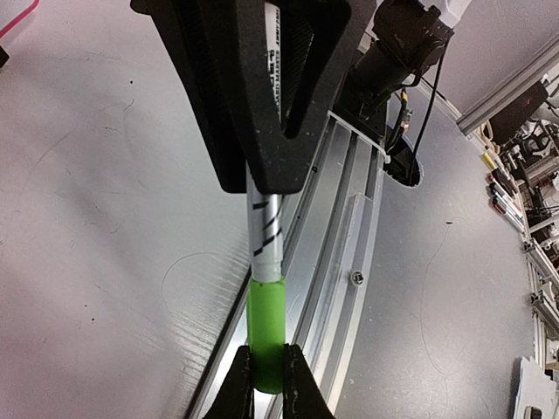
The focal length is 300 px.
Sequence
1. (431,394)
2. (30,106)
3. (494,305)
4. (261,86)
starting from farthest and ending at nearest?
(494,305)
(431,394)
(30,106)
(261,86)

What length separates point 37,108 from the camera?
7.02 inches

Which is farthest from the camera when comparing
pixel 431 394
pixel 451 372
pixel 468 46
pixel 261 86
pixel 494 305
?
pixel 468 46

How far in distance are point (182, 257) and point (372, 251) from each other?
0.158 metres

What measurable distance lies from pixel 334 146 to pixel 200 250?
0.571 feet

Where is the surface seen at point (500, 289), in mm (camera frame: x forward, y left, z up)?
(337, -336, -126)

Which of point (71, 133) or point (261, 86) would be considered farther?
point (71, 133)

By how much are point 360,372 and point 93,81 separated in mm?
321

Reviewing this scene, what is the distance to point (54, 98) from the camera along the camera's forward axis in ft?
0.620

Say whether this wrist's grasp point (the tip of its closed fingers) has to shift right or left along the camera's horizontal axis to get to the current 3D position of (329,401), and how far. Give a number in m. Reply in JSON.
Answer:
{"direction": "right", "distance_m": 0.039}

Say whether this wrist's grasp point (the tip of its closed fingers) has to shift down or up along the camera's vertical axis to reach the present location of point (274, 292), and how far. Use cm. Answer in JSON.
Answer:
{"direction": "up", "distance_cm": 2.6}

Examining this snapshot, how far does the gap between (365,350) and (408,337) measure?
54mm

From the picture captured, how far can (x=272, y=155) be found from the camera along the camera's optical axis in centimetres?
7.3

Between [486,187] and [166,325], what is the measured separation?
563 millimetres

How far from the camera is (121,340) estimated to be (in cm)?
14.6

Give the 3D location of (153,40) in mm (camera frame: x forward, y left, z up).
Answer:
(266, 126, 174)

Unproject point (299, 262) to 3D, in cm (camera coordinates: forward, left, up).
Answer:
(21.3, -2.0, -4.2)

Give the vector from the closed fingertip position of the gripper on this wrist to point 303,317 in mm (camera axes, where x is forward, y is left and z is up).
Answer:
(99, -21, -25)

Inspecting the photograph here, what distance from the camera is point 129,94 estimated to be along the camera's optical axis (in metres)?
0.224

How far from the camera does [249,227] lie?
83mm

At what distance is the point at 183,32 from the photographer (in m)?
0.069

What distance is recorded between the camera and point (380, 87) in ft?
1.138

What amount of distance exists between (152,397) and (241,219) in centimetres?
13.8

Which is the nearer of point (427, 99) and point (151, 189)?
point (151, 189)

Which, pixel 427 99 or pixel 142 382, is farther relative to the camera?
pixel 427 99

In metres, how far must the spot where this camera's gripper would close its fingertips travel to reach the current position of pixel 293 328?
0.098

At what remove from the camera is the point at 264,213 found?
3.17 inches
